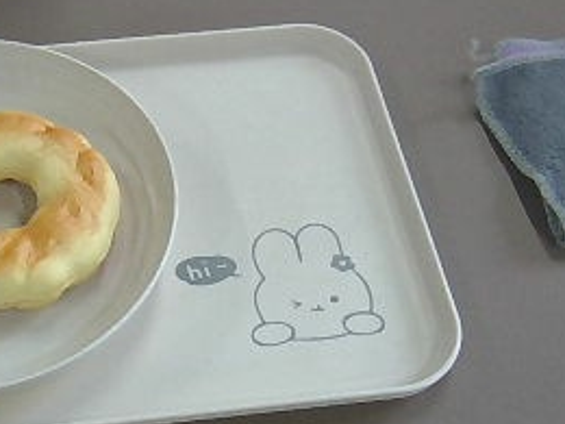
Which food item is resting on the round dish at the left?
a ring-shaped bread, like a bagel or doughnut

Need depth of the tray at <318, 148> from the camera. Answer in centimeters. Digits only.
51.6

Looking at this photo, would you say point <164, 218> is nearer to the camera than point <420, 61>?
Yes

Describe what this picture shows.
A ring-shaped bread on a round pale plate sits on a white tray with a cartoon drawing, with a folded blue-grey cloth off to the right on a grey surface.

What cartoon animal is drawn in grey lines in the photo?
a winking bunny

